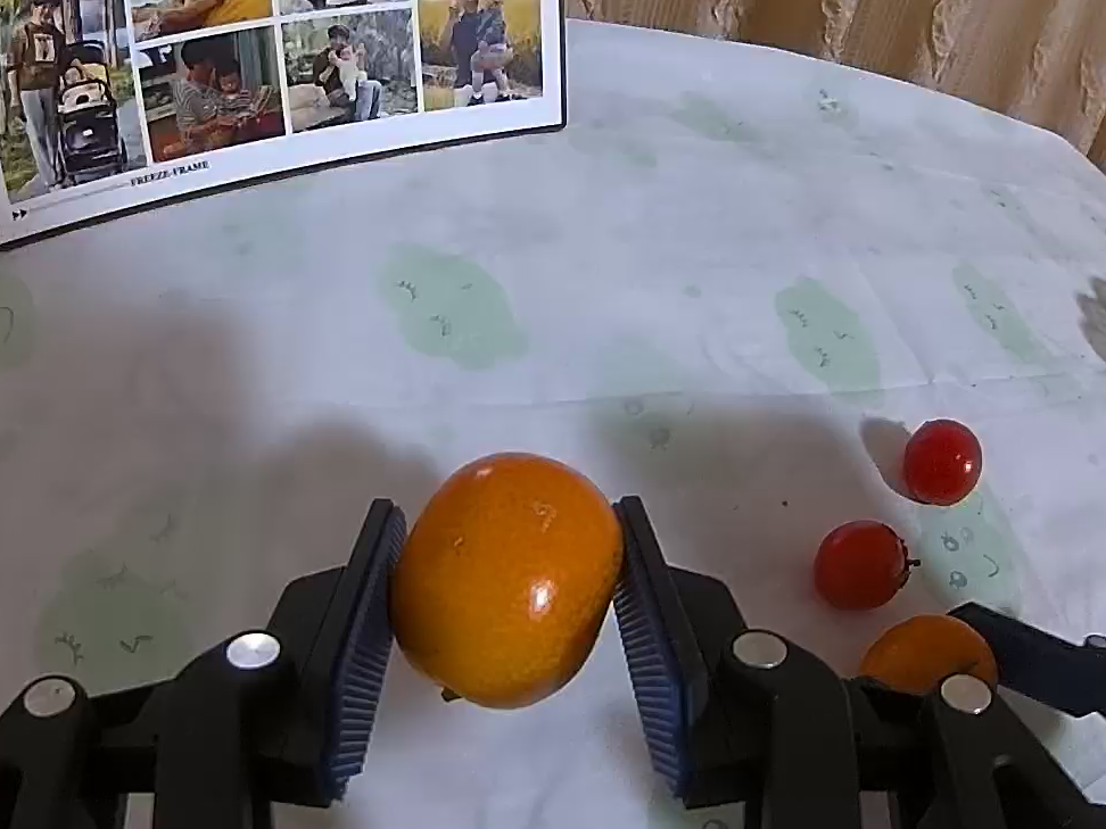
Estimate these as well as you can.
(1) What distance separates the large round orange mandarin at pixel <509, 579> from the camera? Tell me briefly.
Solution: Estimated at 9.3 centimetres.
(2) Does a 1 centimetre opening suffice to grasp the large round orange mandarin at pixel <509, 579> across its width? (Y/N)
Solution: N
